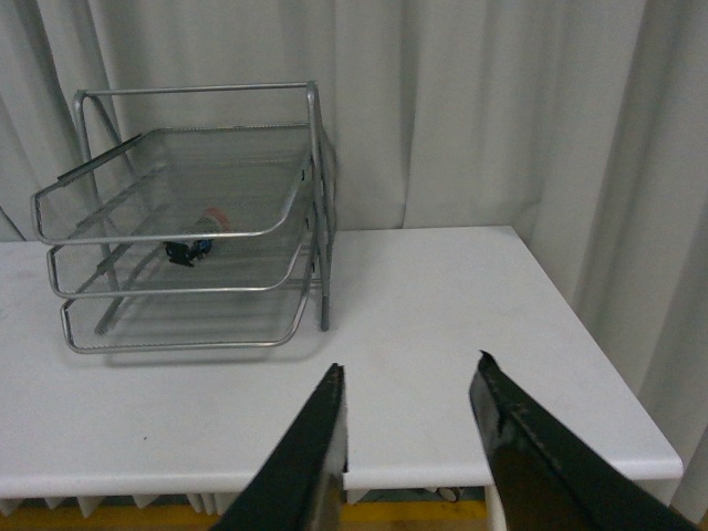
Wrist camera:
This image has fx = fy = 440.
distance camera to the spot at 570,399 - 434 mm
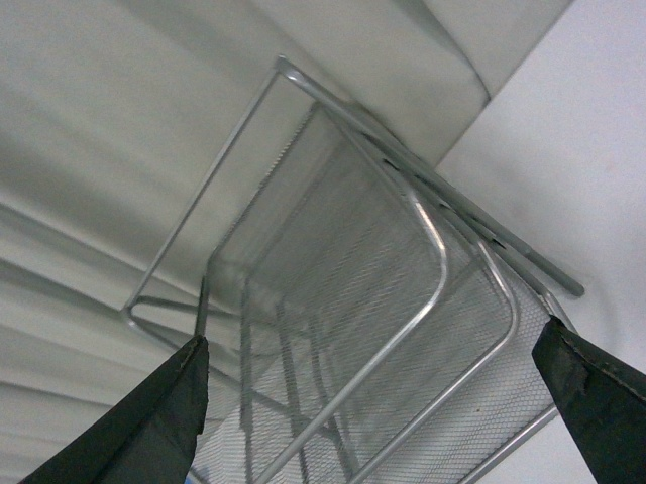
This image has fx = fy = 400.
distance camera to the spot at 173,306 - 457 mm
